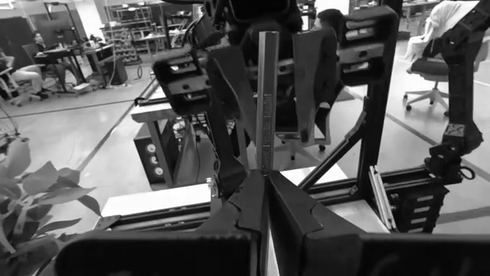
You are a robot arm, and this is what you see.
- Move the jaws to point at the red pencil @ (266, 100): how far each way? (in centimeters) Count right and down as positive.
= -0.2, -3.7
